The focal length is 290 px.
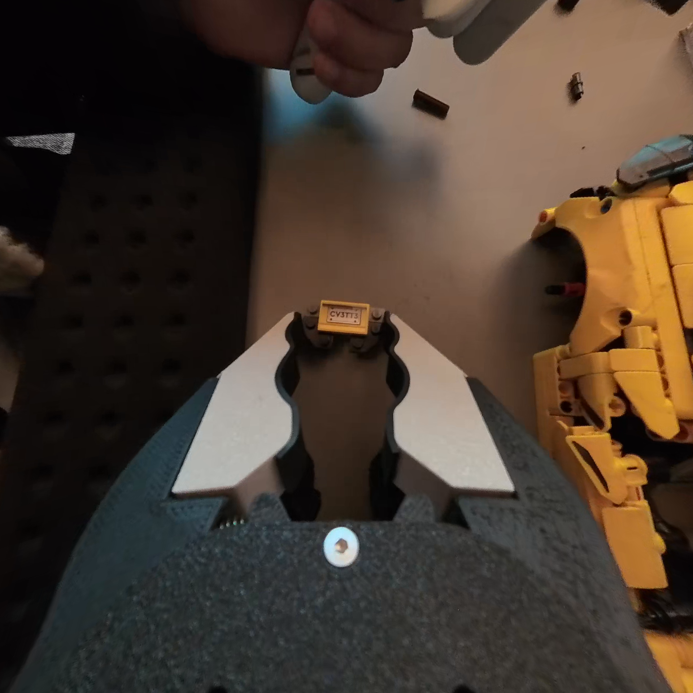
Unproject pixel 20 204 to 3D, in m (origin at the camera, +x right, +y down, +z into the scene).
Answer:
(-0.173, -0.075, 0.154)

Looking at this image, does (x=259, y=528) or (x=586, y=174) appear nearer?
(x=259, y=528)

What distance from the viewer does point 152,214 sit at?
0.483ft

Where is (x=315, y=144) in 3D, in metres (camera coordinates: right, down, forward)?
(-0.019, -0.125, 0.180)

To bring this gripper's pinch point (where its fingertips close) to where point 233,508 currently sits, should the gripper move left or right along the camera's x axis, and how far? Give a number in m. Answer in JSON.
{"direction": "left", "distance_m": 0.024}

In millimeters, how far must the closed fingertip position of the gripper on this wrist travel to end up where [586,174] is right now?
170

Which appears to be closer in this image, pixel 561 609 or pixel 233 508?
pixel 561 609

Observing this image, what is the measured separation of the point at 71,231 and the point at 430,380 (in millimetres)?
185

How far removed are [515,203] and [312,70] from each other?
0.443 ft

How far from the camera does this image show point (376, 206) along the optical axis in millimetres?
170

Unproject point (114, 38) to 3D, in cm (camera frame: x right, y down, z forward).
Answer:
(-11.2, -14.9, 14.1)

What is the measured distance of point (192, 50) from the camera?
0.514 ft

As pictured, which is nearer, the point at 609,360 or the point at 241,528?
the point at 241,528

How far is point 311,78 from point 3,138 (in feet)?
0.589

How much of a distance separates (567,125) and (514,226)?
82 millimetres

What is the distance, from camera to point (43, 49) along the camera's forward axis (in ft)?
0.457

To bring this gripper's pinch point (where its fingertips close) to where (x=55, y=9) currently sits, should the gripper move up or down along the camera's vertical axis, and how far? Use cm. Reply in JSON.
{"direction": "up", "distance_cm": 13.3}

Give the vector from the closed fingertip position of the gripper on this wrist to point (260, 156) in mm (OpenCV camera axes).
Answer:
(-52, -101, 25)

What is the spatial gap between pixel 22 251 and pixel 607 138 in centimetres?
31.9

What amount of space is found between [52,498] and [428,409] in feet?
0.502

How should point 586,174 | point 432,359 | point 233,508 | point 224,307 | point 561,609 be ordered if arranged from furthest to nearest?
point 586,174 → point 224,307 → point 432,359 → point 233,508 → point 561,609

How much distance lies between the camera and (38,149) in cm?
17.0

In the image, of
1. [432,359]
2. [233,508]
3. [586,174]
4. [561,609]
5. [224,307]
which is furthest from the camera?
[586,174]

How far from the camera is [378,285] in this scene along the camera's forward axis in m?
0.160

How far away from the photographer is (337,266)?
16.2 cm

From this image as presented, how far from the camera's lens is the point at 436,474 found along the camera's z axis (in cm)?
6.5

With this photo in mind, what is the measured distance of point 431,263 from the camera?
0.162m
